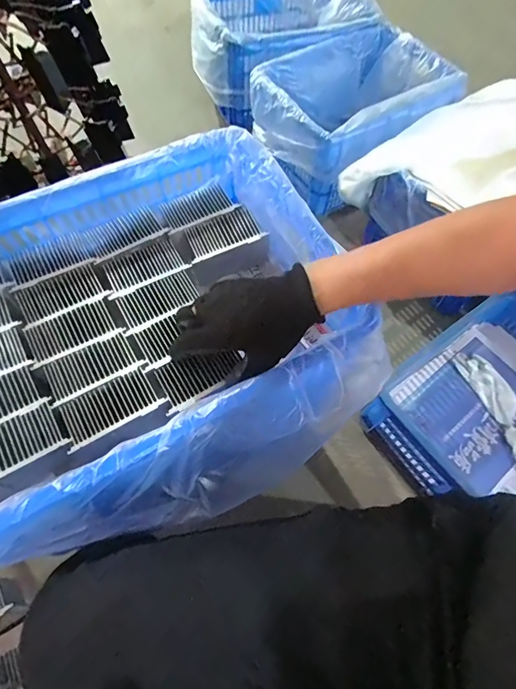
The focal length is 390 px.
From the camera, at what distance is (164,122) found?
1648mm

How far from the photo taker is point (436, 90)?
3.308 ft

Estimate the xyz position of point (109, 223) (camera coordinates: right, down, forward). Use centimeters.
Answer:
(-19.9, -16.3, 52.9)

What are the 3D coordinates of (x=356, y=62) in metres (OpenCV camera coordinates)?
(0.296, -0.850, 1.189)

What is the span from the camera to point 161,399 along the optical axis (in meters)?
0.420

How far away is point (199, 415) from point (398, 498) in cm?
62.9

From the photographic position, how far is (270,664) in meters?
0.313

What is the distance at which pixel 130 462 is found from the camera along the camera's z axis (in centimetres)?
33.6

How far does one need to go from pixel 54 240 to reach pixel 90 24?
73.8cm

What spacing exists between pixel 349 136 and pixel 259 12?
29.92 inches

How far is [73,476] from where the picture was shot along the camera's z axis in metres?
0.326

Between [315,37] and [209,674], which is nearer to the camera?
[209,674]

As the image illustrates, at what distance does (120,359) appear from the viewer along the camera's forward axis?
448 mm

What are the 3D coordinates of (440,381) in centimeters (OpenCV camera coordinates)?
(42.8, 8.8, 92.5)

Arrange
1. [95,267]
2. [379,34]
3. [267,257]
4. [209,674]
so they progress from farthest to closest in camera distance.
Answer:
[379,34] > [267,257] > [95,267] > [209,674]

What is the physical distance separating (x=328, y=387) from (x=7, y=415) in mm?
332

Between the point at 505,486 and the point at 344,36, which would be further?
the point at 344,36

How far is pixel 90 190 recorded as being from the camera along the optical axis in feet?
1.612

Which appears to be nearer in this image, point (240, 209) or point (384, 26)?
point (240, 209)

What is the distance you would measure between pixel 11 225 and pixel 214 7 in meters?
1.227

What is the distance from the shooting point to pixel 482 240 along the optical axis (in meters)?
0.357

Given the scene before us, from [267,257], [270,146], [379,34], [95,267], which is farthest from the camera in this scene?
[379,34]

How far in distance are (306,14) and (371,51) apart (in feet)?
1.034
